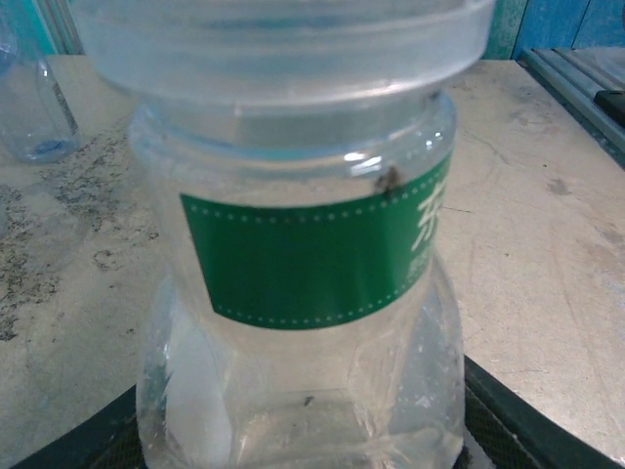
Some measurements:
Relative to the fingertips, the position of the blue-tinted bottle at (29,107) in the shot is higher.
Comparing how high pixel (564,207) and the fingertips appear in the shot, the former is higher.
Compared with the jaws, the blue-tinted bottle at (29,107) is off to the left.
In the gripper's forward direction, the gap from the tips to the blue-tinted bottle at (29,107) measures 23.6 cm.
